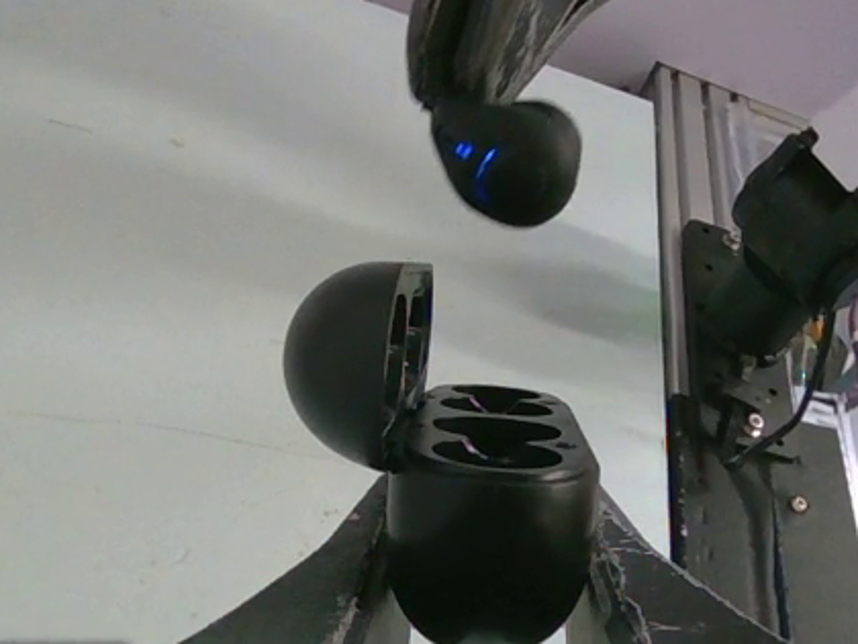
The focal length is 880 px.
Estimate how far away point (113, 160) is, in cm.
51.6
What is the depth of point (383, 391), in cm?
9.8
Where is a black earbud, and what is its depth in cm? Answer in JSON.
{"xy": [507, 142], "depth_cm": 11.4}
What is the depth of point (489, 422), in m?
0.104
